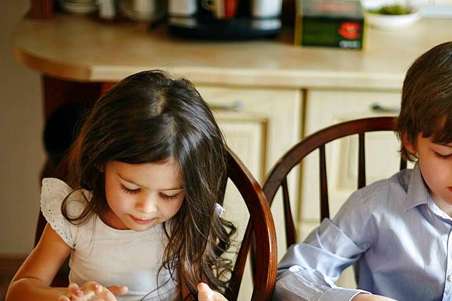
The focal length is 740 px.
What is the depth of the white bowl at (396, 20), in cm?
246.5
